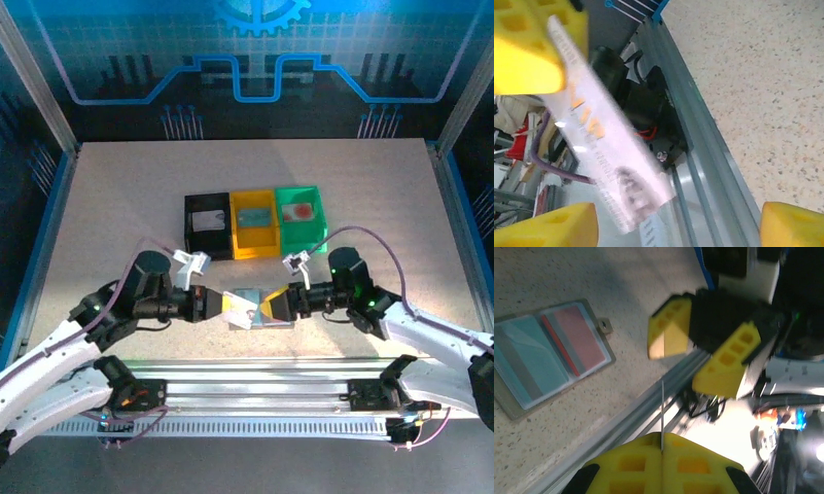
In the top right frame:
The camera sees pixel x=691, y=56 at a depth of 46 centimetres.
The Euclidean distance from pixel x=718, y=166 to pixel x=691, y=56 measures 20 centimetres.
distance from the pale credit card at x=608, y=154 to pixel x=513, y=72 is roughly 5 centimetres
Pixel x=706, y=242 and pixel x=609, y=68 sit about 23 centimetres from each other.
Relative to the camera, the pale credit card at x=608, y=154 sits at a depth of 13 centimetres.
